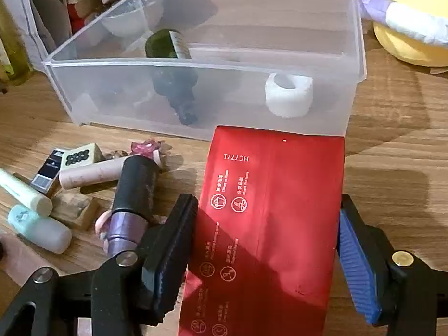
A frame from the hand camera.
Tearing strips off a print of this image starting at its top, which of the yellow plush chick @ (436, 1) or the dark green bottle @ (171, 73) is torn away first?
A: the yellow plush chick
B: the dark green bottle
A

If you average the pixel positions of the dark green bottle @ (171, 73) and the yellow plush chick @ (436, 1), is the result to the left or right of the dark green bottle @ (171, 73)?
A: right
B: left
A

If I stand where the camera is, which way do I move my hand to go from the dark green bottle @ (171, 73) to the white roll @ (289, 95), left or right?
A: left
B: right
B

To help someone find the white roll @ (289, 95), should I tell them to look left of the yellow plush chick @ (436, 1) in the image?
A: yes
B: no
A

